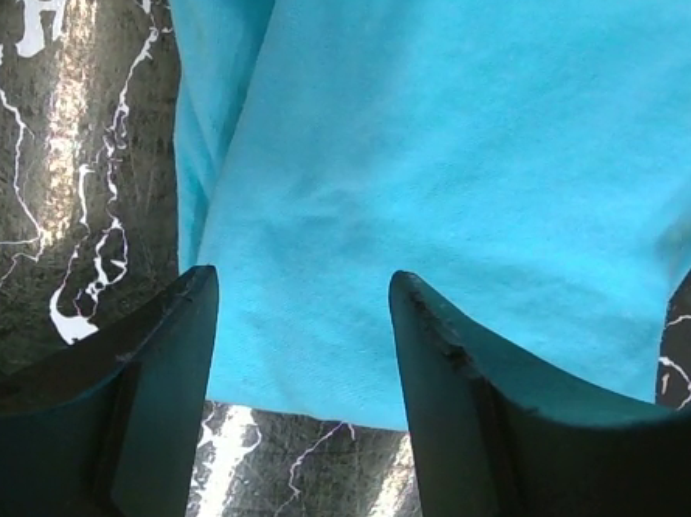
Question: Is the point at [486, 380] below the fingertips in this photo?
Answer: yes

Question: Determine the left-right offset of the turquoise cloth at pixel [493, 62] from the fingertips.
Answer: 55 mm right

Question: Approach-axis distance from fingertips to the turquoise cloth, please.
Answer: 65 mm

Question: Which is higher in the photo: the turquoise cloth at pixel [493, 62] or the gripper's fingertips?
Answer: the turquoise cloth at pixel [493, 62]

